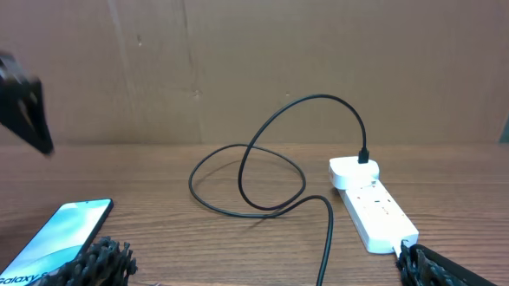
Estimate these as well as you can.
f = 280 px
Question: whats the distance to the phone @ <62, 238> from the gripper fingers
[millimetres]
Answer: ~378 millimetres

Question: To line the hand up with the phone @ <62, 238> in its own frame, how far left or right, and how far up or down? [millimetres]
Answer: left: 266 millimetres, down: 174 millimetres

